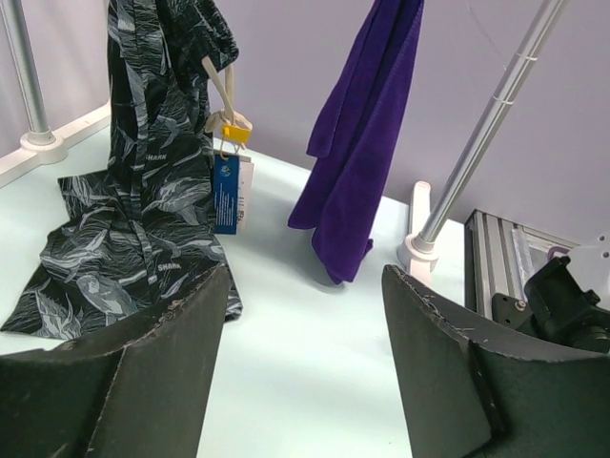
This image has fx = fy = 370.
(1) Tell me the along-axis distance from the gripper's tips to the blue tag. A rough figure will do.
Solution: About 0.34 metres, forward only.
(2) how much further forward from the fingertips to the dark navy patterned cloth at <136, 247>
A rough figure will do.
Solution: 0.19 metres ahead.
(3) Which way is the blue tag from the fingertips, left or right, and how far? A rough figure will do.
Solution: Approximately 0.12 metres left.
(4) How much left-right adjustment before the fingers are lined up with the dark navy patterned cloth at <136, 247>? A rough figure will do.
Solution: Around 0.20 metres left.
